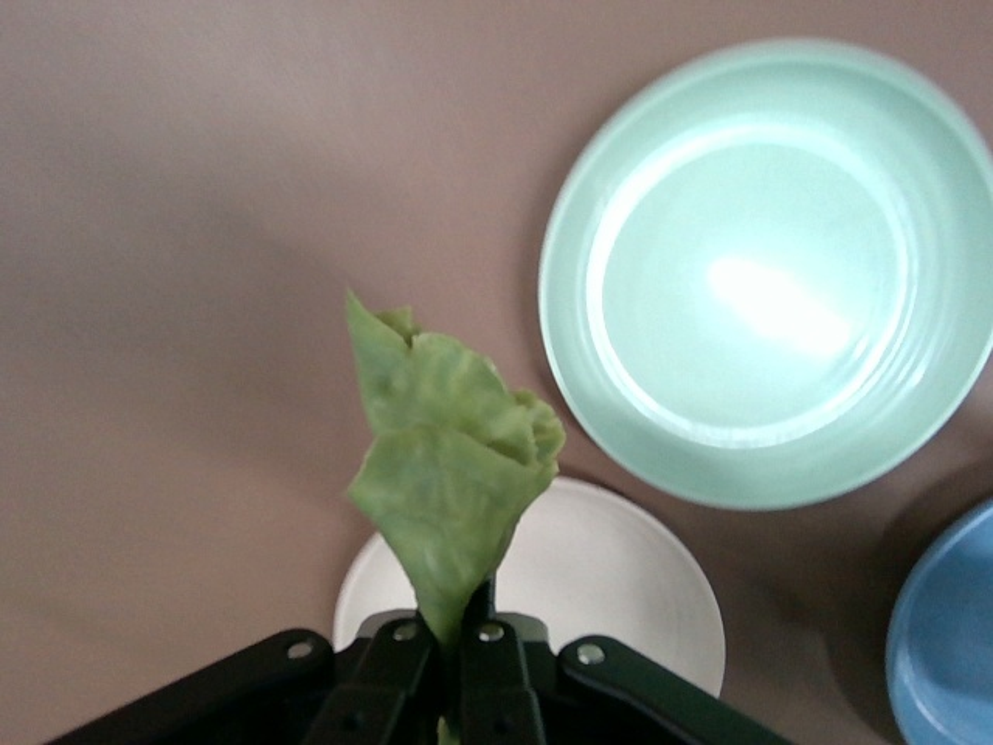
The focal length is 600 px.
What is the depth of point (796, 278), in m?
0.273
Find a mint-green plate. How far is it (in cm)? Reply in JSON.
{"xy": [767, 256], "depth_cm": 27.2}
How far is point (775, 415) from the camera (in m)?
0.284
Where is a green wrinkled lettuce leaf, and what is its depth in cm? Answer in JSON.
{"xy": [463, 450], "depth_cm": 12.6}
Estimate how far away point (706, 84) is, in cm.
24.8
